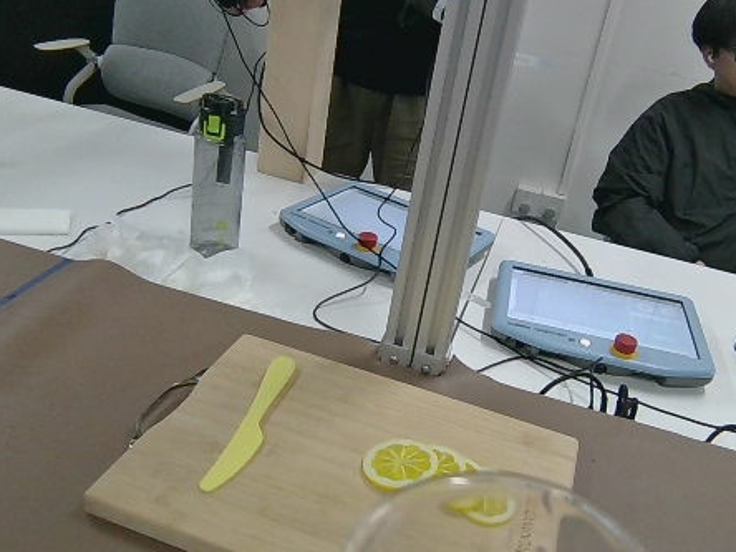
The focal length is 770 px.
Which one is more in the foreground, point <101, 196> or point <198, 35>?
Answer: point <101, 196>
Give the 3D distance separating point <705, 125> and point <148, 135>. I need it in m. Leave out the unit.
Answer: 1.21
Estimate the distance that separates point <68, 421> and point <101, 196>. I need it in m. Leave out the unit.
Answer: 0.69
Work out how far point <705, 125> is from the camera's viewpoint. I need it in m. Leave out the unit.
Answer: 1.69
